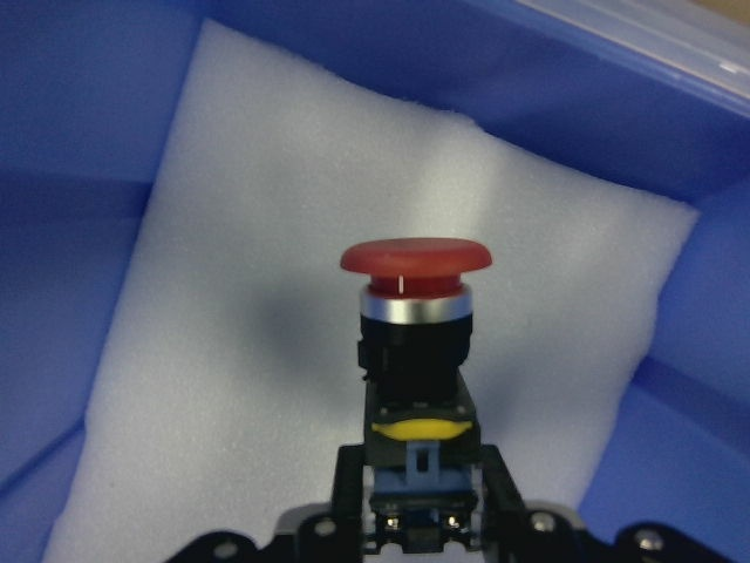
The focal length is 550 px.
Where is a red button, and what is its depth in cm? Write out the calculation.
Location: (404, 266)
Edge pixels: (342, 268), (483, 268)
Apparent span = 483 − 342 = 141 px
Physical span ≈ 3.7 cm
Depth = focal length × physical span / apparent span = 550 × 3.7 / 141 = 14.4 cm
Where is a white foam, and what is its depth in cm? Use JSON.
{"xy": [227, 398], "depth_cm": 18.6}
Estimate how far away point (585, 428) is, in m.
0.194
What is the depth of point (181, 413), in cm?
18.6
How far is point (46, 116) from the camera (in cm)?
11.2
